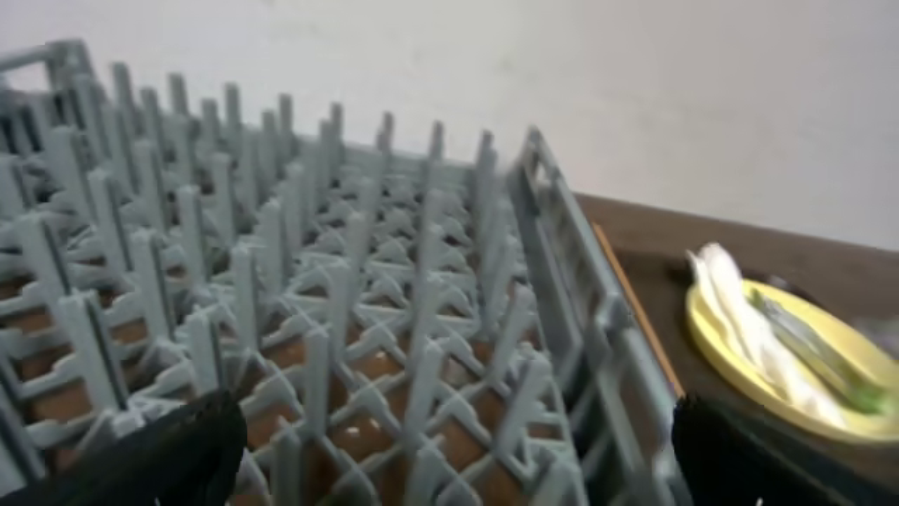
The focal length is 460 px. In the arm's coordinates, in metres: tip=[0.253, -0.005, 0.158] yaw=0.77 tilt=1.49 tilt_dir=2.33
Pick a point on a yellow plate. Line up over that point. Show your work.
Yellow plate: pixel (868, 427)
Where the gripper would land: below the picture
Offset right in the picture ≈ 0.357 m
Offset up in the picture ≈ 0.168 m
Picture right, in the arm's axes = (cos(yaw), sin(yaw)) = (cos(0.77), sin(0.77)) = (0.718, 0.696)
Picture up, in the arm's axes = (-sin(yaw), cos(yaw)) = (-0.696, 0.718)
Move = offset right × picture right + offset up × picture up = 0.357 × (0.718, 0.696) + 0.168 × (-0.696, 0.718) = (0.139, 0.369) m
Target = tip + move = (0.253, -0.005) + (0.139, 0.369) = (0.392, 0.364) m
Distance to move = √(0.139² + 0.369²) = 0.394 m
Lined up to begin with (within 0.02 m)? 0.394 ≥ 0.02, so no
